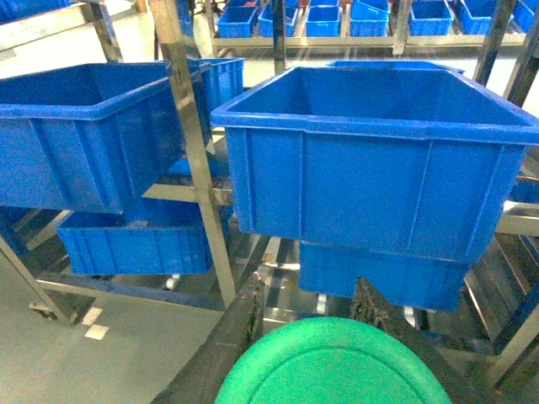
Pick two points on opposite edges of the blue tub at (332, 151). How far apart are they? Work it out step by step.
Physical size ≈ 31.7 cm
Endpoints: (227, 138), (516, 174)
Apparent size = √((516 − 227)² + (174 − 138)²) = 291 px
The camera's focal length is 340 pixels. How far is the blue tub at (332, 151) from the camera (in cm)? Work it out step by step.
Distance = focal length × physical size / apparent size = 340 × 31.7 / 291 = 37.0 cm
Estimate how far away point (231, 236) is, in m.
0.767
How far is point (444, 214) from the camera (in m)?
0.391
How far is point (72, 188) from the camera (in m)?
0.515
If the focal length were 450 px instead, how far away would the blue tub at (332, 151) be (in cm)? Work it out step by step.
Distance = focal length × physical size / apparent size = 450 × 31.7 / 291 = 49.0 cm
